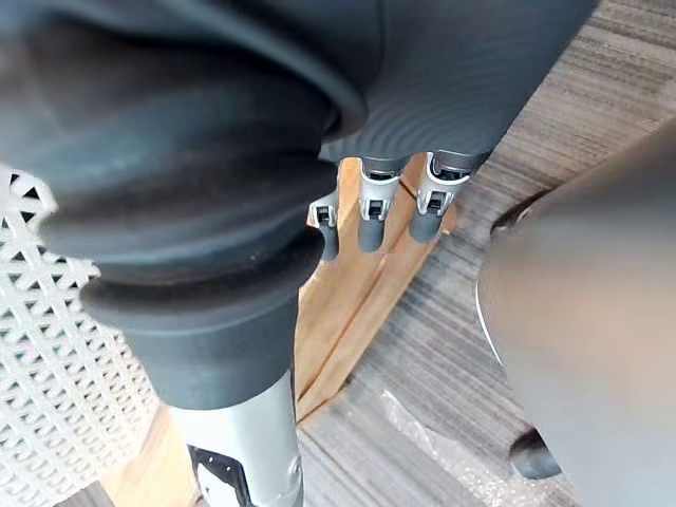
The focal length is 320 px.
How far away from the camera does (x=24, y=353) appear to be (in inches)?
6.65

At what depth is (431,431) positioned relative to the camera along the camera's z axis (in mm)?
608

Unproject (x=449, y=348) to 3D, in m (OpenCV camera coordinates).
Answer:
(0.221, 0.151, 0.592)

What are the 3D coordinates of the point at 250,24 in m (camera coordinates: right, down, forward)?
(-0.010, -0.032, 0.042)

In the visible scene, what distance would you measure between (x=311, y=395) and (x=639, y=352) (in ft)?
1.787

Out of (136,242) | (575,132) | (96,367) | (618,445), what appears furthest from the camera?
(575,132)

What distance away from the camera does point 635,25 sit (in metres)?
0.445

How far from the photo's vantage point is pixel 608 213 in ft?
0.270

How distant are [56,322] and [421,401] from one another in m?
0.594

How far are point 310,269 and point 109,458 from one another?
0.294 m

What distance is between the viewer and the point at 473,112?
7.4cm

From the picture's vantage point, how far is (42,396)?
189 millimetres

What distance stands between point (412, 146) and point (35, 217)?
161 millimetres

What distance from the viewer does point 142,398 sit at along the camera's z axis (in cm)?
24.4

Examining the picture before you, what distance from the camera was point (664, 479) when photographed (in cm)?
10.0

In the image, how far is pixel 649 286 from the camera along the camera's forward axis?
0.100m

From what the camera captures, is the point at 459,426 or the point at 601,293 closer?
the point at 601,293

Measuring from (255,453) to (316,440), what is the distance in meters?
0.724

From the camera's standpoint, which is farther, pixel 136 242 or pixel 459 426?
pixel 459 426

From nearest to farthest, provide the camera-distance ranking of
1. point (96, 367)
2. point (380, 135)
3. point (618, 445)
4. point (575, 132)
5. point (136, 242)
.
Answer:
1. point (136, 242)
2. point (380, 135)
3. point (618, 445)
4. point (96, 367)
5. point (575, 132)

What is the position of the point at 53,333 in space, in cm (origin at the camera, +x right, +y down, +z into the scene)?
(-15.1, 3.6, 17.4)

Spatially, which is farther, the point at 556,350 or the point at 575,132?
the point at 575,132

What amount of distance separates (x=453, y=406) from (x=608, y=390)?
541 mm
